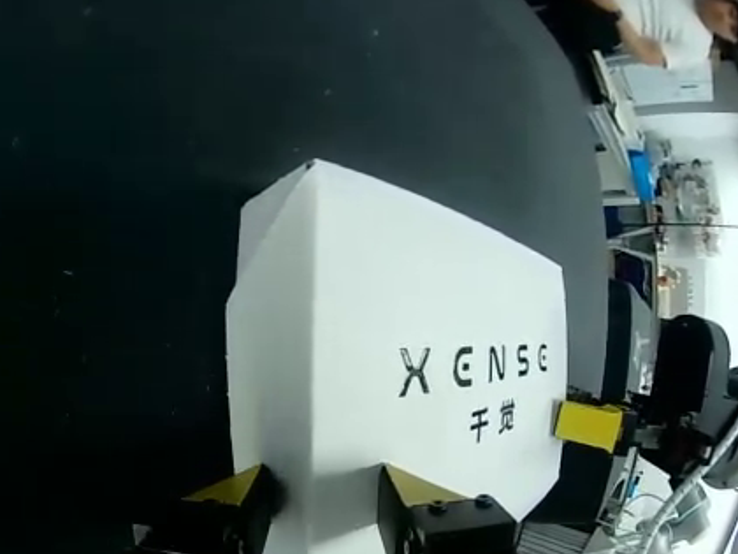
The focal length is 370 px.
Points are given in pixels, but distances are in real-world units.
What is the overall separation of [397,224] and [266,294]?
0.048m

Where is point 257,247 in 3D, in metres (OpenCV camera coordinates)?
(-0.034, -0.010, 0.111)

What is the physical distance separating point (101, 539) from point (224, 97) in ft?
0.534

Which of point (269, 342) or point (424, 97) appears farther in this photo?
point (424, 97)

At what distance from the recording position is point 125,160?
95 millimetres

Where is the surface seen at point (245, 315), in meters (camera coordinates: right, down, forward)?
(-0.039, 0.012, 0.111)

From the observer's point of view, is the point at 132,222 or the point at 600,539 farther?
the point at 600,539

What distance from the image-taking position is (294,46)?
143 millimetres

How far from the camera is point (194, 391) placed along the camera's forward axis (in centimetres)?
10.6

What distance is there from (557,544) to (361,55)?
1.971m

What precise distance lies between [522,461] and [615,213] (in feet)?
13.622

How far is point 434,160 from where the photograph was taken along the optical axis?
0.669 feet

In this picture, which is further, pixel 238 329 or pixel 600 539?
pixel 600 539

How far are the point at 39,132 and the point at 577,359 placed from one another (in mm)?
500

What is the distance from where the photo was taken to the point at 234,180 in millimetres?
122

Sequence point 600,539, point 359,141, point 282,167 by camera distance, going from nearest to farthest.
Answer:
point 282,167 < point 359,141 < point 600,539

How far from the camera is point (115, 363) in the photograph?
0.292ft

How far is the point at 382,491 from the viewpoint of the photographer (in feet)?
0.326

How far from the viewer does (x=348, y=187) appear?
11.0 centimetres

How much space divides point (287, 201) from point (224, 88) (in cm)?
6.0

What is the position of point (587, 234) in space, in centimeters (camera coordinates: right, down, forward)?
(30.8, -7.1, 45.6)

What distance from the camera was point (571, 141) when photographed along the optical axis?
45.6cm

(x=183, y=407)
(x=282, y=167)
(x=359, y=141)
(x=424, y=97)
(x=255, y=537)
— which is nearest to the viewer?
(x=255, y=537)
